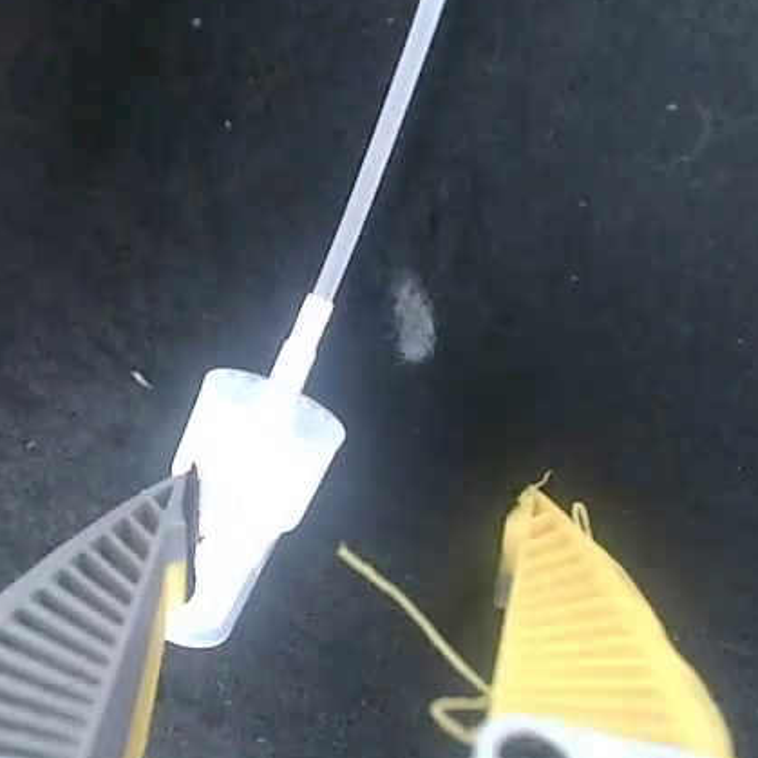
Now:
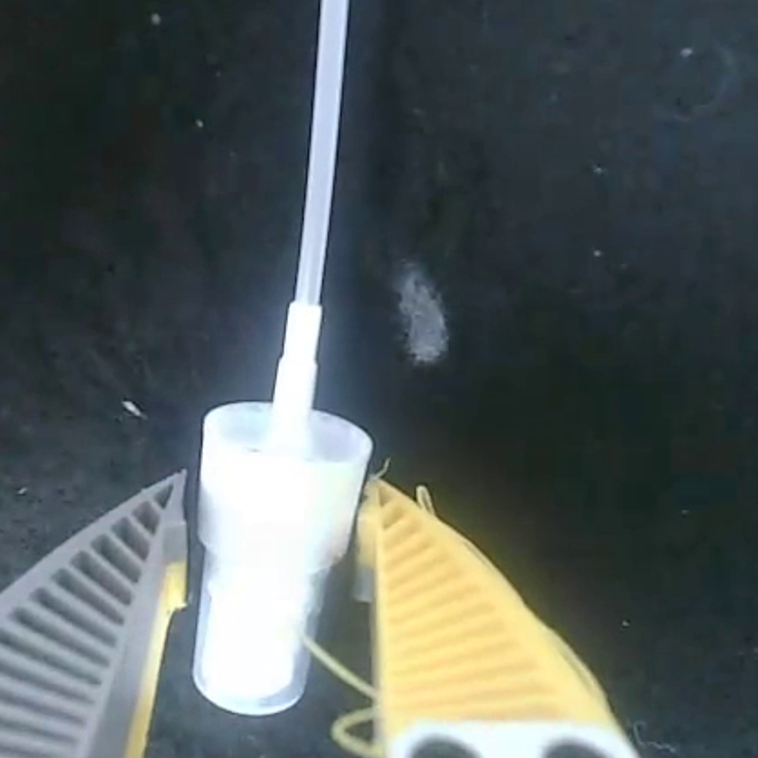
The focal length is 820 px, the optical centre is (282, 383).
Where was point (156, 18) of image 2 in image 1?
[197, 23]
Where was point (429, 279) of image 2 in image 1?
[423, 287]
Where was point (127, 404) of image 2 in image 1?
[135, 374]
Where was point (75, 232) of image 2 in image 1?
[101, 212]
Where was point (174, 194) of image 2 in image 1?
[197, 186]
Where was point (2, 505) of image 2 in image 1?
[9, 457]
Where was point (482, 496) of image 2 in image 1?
[450, 485]
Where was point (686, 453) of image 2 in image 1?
[633, 462]
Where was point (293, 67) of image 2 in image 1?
[318, 81]
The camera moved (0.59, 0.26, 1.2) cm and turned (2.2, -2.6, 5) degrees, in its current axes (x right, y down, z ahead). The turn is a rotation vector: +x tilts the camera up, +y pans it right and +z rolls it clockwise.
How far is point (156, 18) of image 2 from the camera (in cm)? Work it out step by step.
Same point in image 1: (197, 23)
Lens distortion: small
Corrected for the turn = (197, 23) rotated by (-2.2, 2.6, -5) degrees = (206, 68)
Disparity in x = 206 - 156 = 50 px
Pixels from centre = 206 - 282 = -76 px
Depth = (focal length · move right - pixels from centre · move ahead) / disparity = (820 · 0.59 - (-76) · 1.2) / 50 = (483.8 - (-91.2)) / 50 = 575 / 50 = 11.5 cm
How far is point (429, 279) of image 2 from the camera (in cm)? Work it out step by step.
Same point in image 1: (423, 287)
Lens distortion: small
Corrected for the turn = (423, 287) rotated by (-2.2, 2.6, -5) degrees = (453, 304)
Disparity in y = 304 - 279 = 25 px
Pixels from centre = 304 - 383 = -79 px
Depth = (focal length · move down - pixels from centre · move ahead) / disparity = (820 · 0.26 - (-79) · 1.2) / 25 = (213.2 - (-94.8)) / 25 = 308 / 25 = 12.3 cm
